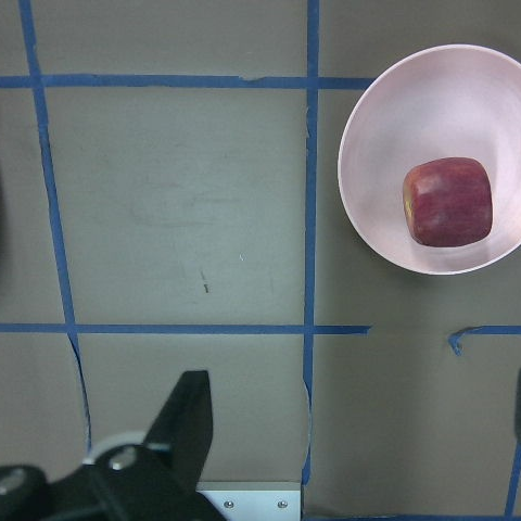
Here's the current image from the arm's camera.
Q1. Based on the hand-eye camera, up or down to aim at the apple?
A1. To be aimed dead at the apple, I should move in my camera view up.

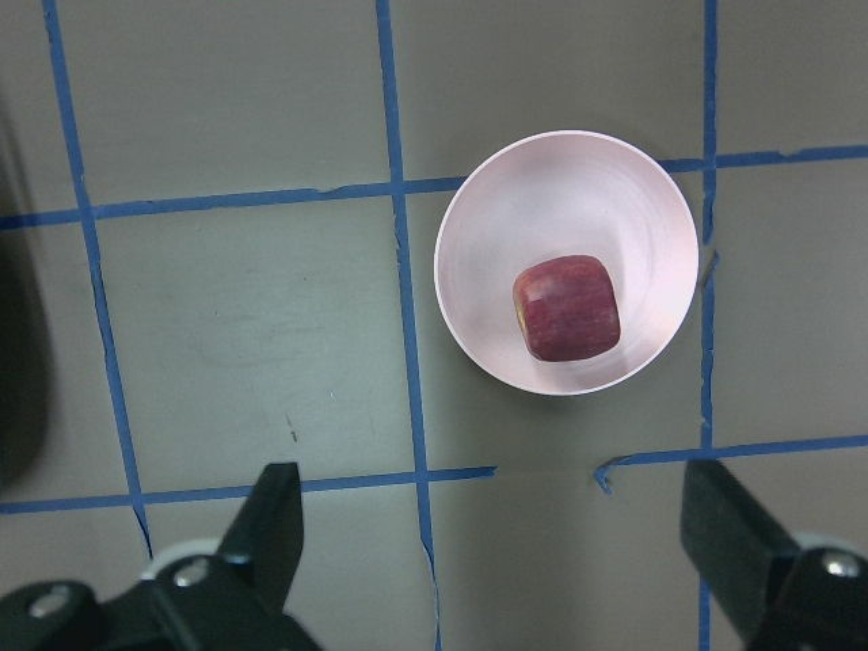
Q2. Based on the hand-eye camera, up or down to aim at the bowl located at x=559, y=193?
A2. To be aimed dead at the bowl, I should move in my camera view up.

